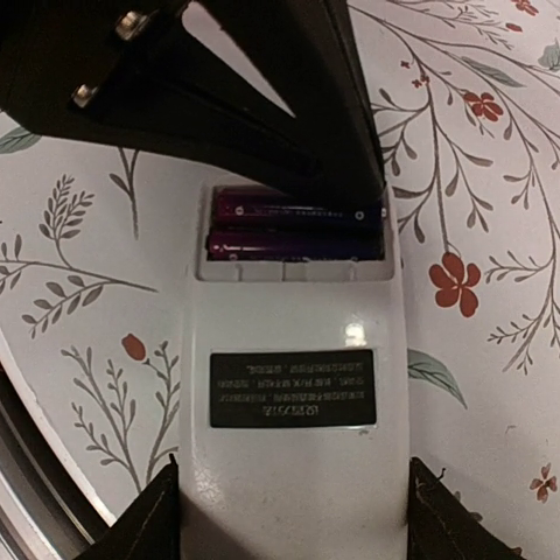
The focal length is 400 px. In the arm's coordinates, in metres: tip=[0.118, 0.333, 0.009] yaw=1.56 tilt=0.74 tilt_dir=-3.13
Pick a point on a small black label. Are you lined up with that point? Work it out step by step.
Small black label: at (286, 390)
Spot straight below the gripper: (292, 481)
Error right in the image ≈ 0.000 m
Error up in the image ≈ 0.024 m
Image right, in the arm's axes = (cos(yaw), sin(yaw)) = (cos(1.56), sin(1.56)) = (0.011, 1.000)
Image up, in the arm's axes = (-sin(yaw), cos(yaw)) = (-1.000, 0.011)
Move = error right × image right + error up × image up = 0.000 × (0.011, 1.000) + 0.024 × (-1.000, 0.011) = (-0.024, 0.000) m
New position = tip + move = (0.118, 0.333) + (-0.024, 0.000) = (0.094, 0.333) m
Length of the move = √((-0.024)² + 0.000²) = 0.024 m
Lined up (within 0.02 m)? 0.024 ≥ 0.02, so no
